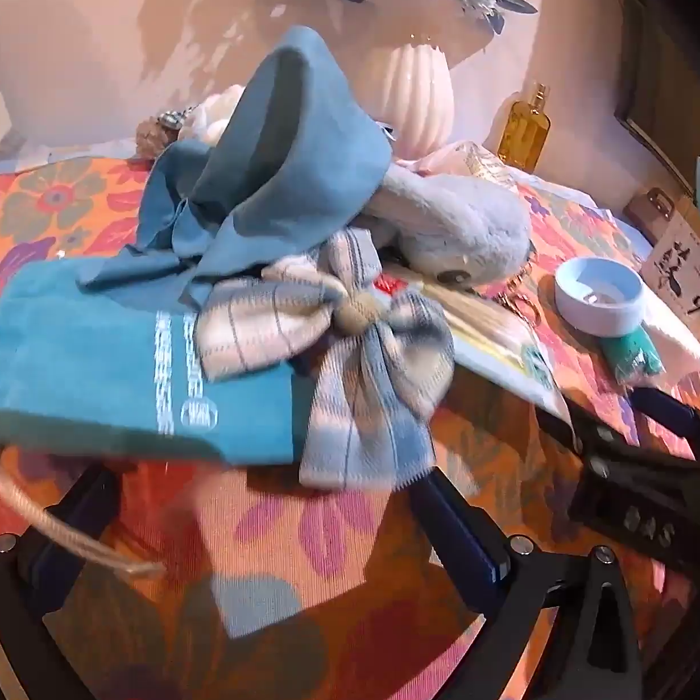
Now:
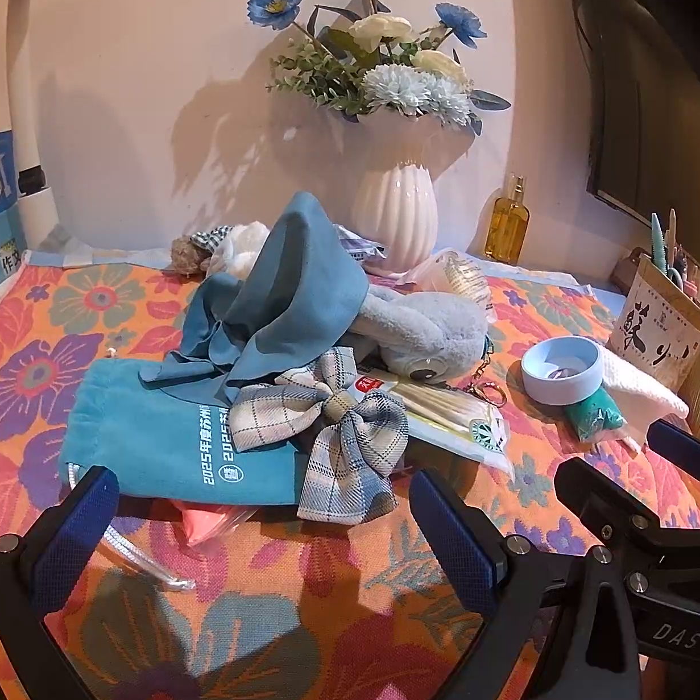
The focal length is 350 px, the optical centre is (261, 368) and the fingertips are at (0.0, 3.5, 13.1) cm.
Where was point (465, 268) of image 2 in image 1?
[489, 162]
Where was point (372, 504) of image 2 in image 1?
[406, 459]
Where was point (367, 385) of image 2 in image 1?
[390, 285]
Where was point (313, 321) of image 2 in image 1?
[317, 190]
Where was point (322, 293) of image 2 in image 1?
[331, 152]
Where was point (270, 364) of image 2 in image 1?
[254, 252]
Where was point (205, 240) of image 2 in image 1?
[175, 119]
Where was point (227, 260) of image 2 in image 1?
[199, 130]
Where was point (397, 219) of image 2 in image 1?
[408, 101]
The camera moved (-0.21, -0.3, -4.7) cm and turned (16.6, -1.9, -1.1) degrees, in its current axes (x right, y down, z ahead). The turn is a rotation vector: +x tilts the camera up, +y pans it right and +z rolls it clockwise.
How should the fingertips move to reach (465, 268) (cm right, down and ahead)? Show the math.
In image 1: (489, 162)
Lens distortion: too large to triangulate
Estimated depth ≈ 26.1 cm
Right of the camera ≈ 17.9 cm
Down from the camera ≈ -8.8 cm
From the fingertips = (right, down, depth) - fingertips = (17.9, -8.8, 26.1) - (0.0, 3.5, 13.1) = (17.9, -12.3, 13.0) cm
If I closed now, would that point be between the fingertips? no
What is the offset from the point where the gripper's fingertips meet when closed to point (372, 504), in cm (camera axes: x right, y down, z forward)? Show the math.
In image 1: (406, 459)
Lens distortion: large, but it has little effect on this depth
Without the rotation = (406, 459) rotated by (-16.6, 1.9, 1.1) degrees = (437, 586)
Shift in y = 586 - 504 = 82 px
Pixels from centre = 586 - 368 = 218 px
Depth = (focal length · move down - pixels from centre · move ahead) / shift = (350 · (-0.3) - 218 · (-4.7)) / 82 = (-105 - (-1024.6)) / 82 = 919.6 / 82 = 11.2 cm
Right of the camera ≈ 3.9 cm
Down from the camera ≈ 4.8 cm
From the fingertips = (right, down, depth) - fingertips = (3.9, 4.8, 11.2) - (0.0, 3.5, 13.1) = (3.9, 1.3, -1.9) cm
If I closed now, would that point be between the fingertips? maybe
